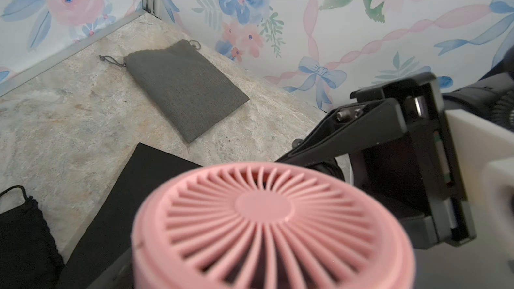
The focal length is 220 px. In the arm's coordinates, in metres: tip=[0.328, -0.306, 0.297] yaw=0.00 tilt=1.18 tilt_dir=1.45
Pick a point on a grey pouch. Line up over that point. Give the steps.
Grey pouch: at (185, 90)
Going straight down, the gripper lands at: (240, 251)
Gap right in the image ≈ -0.052 m
Gap up in the image ≈ 0.361 m
Image right, in the arm's axes = (cos(yaw), sin(yaw)) = (cos(0.00), sin(0.00)) = (1.000, 0.000)
Image up, in the arm's axes = (-sin(yaw), cos(yaw)) = (0.000, 1.000)
Move = gap right × image right + gap up × image up = -0.052 × (1.000, 0.000) + 0.361 × (0.000, 1.000) = (-0.052, 0.361) m
Target = tip + move = (0.328, -0.306) + (-0.052, 0.361) = (0.276, 0.055) m
Length of the move = √((-0.052)² + 0.361²) = 0.365 m
Lined up before moving (within 0.02 m)? 0.365 ≥ 0.02, so no
